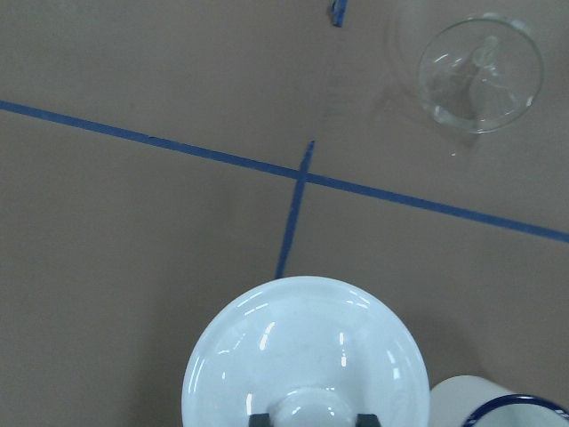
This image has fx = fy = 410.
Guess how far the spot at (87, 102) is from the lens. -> The camera is 0.439 m from the spot at (87, 102).
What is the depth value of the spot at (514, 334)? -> It's 0.401 m away.
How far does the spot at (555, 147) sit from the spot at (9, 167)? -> It comes to 0.568 m.
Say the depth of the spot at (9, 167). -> It's about 0.429 m away.
